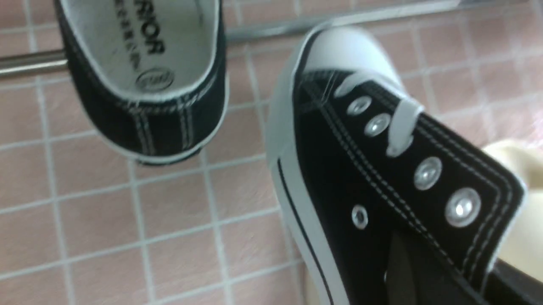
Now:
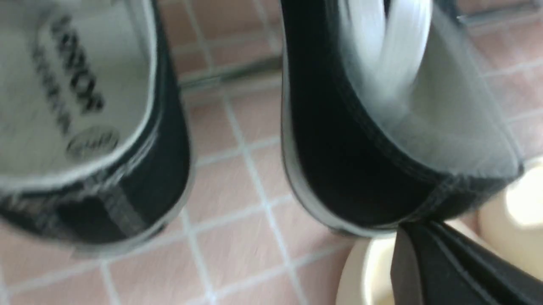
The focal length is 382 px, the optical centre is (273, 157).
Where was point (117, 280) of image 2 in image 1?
[141, 200]
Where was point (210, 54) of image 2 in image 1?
[238, 14]
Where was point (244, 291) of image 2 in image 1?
[245, 222]
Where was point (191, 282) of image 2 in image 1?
[202, 210]
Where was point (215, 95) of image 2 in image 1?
[238, 52]
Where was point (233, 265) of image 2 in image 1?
[238, 201]
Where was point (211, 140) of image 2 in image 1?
[231, 93]
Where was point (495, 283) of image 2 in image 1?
on the gripper
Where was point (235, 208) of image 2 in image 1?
[245, 154]
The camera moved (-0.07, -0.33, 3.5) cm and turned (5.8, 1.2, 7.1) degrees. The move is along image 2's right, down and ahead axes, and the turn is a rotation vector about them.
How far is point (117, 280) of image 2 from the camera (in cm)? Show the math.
In image 1: (141, 200)
Lens distortion: small
With the camera's turn undone = (141, 200) rotated by (-5.8, -1.2, -7.1) degrees = (138, 257)
Disparity in y = 257 - 280 = -23 px
Pixels from centre = 257 - 157 = 100 px
Depth = (focal length · move down - pixels from centre · move ahead) / disparity = (382 · (-0.33) - 100 · 3.5) / (-23) = (-126.06 - 350) / (-23) = -476.06 / (-23) = 20.7 cm
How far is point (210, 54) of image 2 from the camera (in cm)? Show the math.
In image 1: (238, 14)
Lens distortion: small
With the camera's turn undone = (238, 14) rotated by (-5.8, -1.2, -7.1) degrees = (217, 62)
Disparity in y = 62 - 54 = 8 px, too small to triangulate
Depth by eye ≈ 26.3 cm
